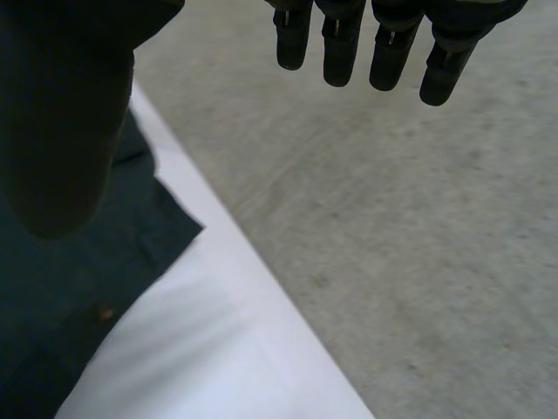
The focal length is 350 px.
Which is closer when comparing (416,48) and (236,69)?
(416,48)

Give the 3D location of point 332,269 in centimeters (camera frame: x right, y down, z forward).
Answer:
(10.2, 11.3, 62.2)

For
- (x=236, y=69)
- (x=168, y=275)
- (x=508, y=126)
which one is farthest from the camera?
(x=236, y=69)

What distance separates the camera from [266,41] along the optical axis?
67.8 cm

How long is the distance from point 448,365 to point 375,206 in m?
0.280

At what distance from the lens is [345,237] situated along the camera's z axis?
0.613m

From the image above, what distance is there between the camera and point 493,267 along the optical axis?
1.716 feet

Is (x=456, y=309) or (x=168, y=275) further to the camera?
(x=456, y=309)

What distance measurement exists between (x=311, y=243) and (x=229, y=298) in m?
0.202

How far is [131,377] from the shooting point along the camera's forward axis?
0.321m

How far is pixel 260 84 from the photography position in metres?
0.682

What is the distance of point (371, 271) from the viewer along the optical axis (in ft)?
1.950

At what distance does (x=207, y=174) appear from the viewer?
0.728 meters

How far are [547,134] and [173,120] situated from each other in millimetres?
688

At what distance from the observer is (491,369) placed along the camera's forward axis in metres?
0.523

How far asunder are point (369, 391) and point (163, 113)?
700 millimetres

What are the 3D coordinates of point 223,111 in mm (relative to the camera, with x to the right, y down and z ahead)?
(-109, -198, 715)

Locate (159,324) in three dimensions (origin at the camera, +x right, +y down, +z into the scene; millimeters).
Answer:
(-128, 129, 374)

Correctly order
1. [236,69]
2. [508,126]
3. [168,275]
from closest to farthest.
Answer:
[168,275] → [508,126] → [236,69]

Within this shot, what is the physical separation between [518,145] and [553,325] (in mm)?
267

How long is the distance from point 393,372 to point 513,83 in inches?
19.60

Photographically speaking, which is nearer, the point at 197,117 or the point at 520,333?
the point at 520,333

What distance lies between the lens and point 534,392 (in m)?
0.502
